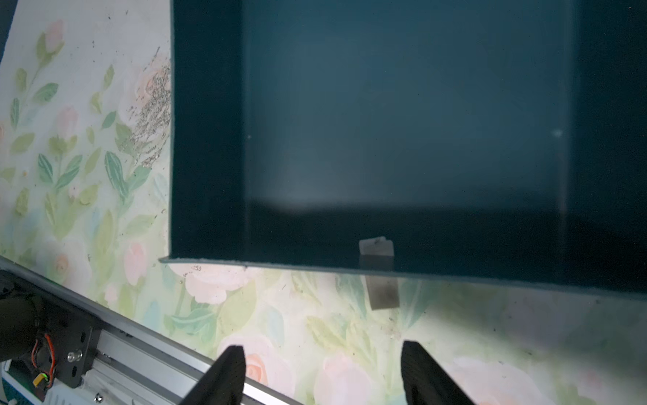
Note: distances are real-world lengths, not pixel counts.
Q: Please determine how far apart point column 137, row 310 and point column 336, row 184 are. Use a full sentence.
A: From point column 137, row 310 to point column 336, row 184 it is 25.8 cm.
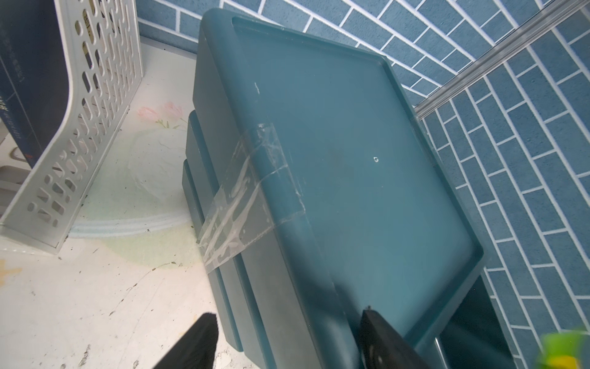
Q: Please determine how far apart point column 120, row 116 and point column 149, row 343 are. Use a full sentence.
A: From point column 120, row 116 to point column 149, row 343 it is 26.7 cm.
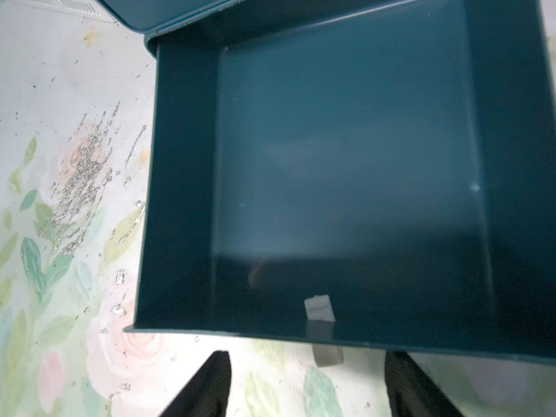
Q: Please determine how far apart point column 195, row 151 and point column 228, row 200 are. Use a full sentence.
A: From point column 195, row 151 to point column 228, row 200 it is 3.8 cm.
